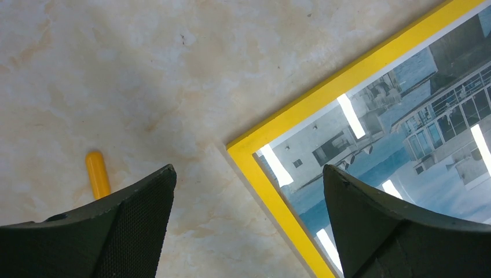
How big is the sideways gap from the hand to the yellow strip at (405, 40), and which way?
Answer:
Right: 6.8 in.
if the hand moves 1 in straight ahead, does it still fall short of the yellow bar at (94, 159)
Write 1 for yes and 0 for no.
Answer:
1
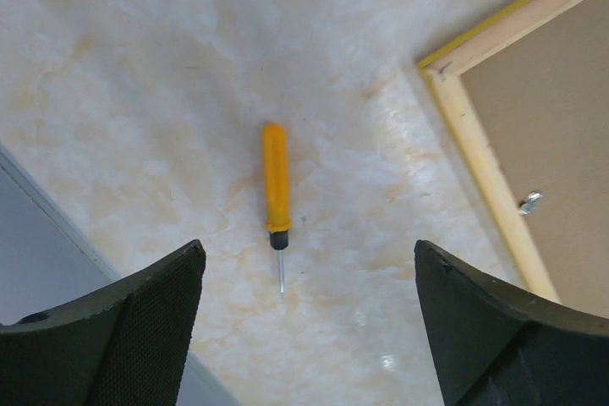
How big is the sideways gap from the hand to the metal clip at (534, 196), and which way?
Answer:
Right: 6.2 in.
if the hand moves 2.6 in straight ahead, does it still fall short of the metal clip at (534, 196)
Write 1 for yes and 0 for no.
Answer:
1
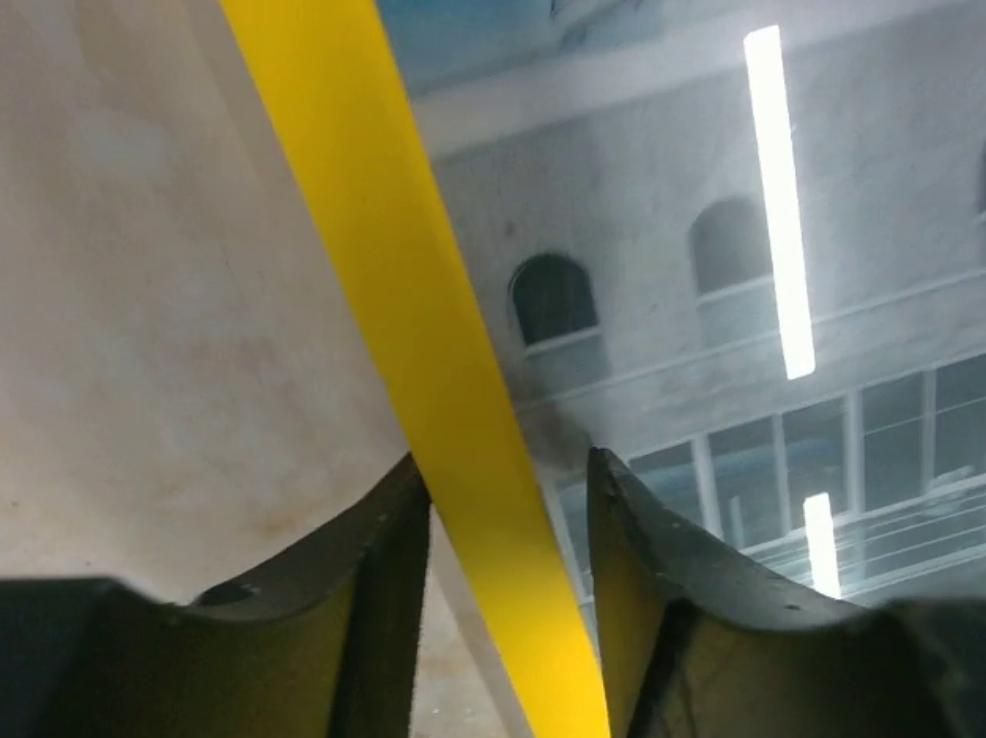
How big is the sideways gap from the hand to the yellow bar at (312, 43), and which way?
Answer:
Left: 1.1 in.
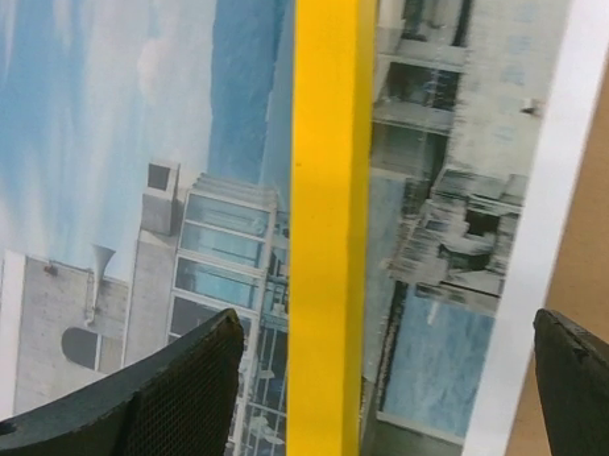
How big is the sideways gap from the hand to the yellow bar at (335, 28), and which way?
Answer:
Left: 0.6 in.
